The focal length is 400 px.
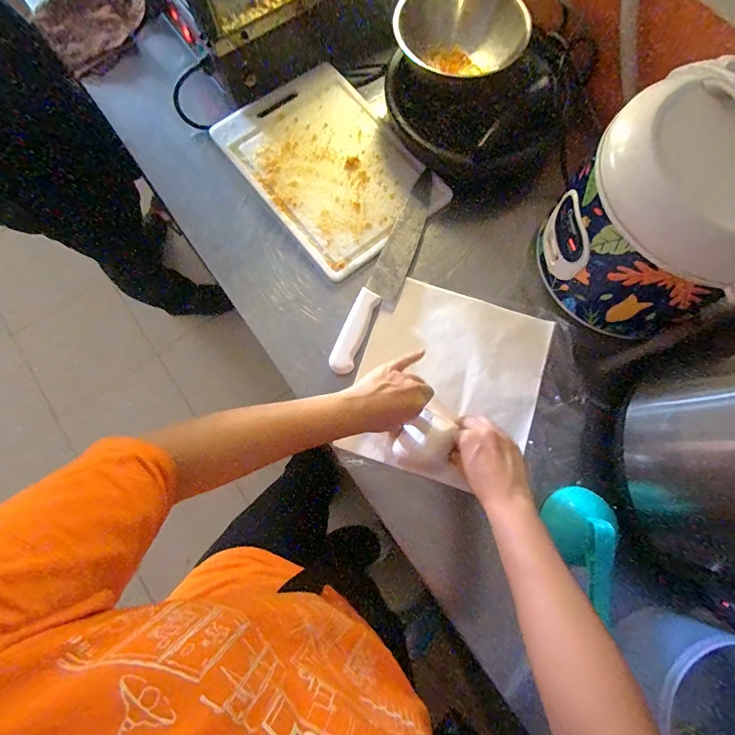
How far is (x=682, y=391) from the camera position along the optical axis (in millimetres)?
464

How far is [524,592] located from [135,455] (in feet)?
1.146

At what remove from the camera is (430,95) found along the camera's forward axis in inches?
23.81

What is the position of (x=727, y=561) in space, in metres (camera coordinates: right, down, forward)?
(0.382, 0.206, 0.422)

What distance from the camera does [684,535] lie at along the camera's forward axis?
1.510 feet

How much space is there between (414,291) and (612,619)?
495 millimetres

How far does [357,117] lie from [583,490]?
66.6cm

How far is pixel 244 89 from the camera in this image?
0.638 meters

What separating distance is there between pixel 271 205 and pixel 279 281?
12.2 centimetres

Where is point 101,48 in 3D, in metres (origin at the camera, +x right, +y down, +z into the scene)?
(-0.464, -0.556, 0.693)

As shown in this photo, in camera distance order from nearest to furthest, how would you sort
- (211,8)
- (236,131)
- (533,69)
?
(211,8)
(533,69)
(236,131)

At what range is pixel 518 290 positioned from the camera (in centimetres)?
61.1

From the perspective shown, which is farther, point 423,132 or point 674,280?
point 423,132

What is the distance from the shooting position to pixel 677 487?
478 mm

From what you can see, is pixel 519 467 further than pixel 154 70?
No

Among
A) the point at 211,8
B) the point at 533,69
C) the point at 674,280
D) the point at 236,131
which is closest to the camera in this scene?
the point at 674,280

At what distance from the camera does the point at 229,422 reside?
0.353 meters

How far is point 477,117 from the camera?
1.987ft

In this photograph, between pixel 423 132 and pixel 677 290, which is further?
pixel 423 132

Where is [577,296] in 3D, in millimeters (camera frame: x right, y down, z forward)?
(286, -97, 542)

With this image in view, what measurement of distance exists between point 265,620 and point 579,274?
0.499 metres

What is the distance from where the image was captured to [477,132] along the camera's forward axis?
0.612 metres

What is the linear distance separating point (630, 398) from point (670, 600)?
23.4 centimetres
